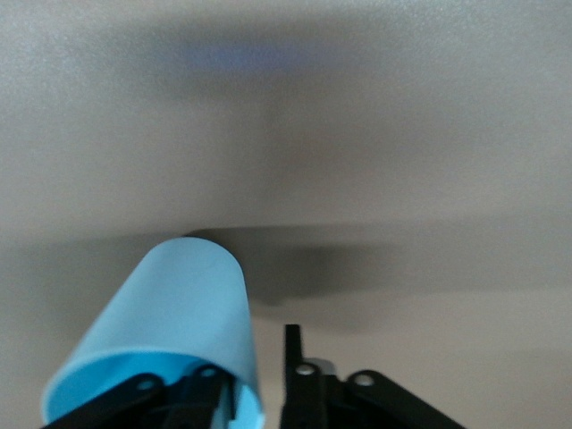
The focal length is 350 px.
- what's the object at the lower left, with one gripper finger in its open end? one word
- Cup
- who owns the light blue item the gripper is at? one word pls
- Unknown
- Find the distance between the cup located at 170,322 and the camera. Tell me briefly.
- From the lens, the cup located at 170,322 is about 123 mm away.
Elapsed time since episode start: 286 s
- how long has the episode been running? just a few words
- 286 seconds
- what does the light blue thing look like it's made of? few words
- Plastic, by the look
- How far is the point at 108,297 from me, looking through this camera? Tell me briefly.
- The camera is separated from the point at 108,297 by 217 mm.
